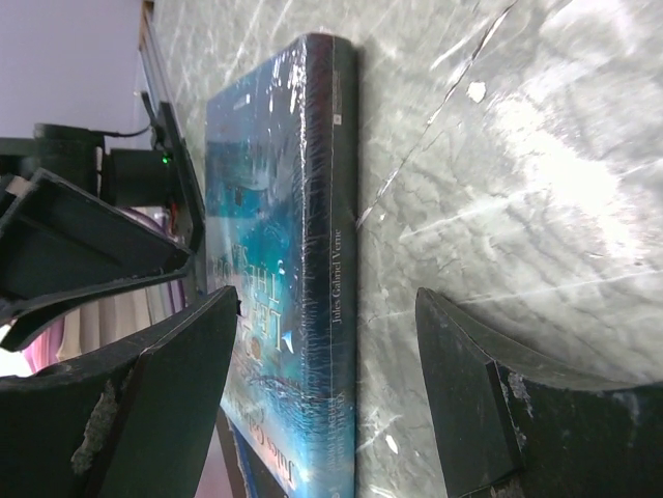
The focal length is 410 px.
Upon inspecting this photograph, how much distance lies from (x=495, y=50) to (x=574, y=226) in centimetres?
5.8

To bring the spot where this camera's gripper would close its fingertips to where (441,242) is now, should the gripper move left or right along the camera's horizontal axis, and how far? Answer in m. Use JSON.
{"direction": "right", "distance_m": 0.041}

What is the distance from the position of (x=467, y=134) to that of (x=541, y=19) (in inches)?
1.43

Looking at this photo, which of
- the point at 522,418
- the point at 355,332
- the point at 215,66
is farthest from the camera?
the point at 215,66

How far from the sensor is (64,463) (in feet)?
0.200

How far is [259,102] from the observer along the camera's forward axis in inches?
8.01

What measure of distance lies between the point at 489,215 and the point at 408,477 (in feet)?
0.371

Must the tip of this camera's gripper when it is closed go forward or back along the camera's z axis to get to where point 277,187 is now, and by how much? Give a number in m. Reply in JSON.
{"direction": "forward", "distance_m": 0.041}

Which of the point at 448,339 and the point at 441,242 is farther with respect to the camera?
the point at 441,242

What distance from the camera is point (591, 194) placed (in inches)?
4.01

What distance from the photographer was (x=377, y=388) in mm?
180

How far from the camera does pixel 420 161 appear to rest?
0.493 ft

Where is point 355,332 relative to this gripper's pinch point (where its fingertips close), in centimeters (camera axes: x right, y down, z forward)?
(1.3, 2.1, 4.1)

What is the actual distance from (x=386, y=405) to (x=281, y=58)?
0.159 m

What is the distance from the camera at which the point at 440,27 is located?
138 millimetres

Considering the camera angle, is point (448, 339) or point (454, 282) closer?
point (448, 339)

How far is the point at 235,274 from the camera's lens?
24.5 cm

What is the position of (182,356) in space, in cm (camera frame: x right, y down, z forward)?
(-3.8, 2.6, 9.8)

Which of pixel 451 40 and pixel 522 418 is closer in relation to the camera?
pixel 522 418

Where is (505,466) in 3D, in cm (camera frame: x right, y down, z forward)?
(2.8, 3.7, 6.8)

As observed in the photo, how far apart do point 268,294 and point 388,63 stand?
11.9 centimetres

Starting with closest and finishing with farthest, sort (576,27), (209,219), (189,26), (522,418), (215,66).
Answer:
(522,418) < (576,27) < (209,219) < (215,66) < (189,26)

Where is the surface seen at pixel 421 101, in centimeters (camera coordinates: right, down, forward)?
(3.0, -5.3, 14.8)

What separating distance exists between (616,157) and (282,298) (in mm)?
141

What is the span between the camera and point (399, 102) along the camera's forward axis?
6.20 inches

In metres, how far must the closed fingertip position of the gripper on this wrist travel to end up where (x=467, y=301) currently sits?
0.050

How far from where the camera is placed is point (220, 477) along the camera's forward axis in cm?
38.6
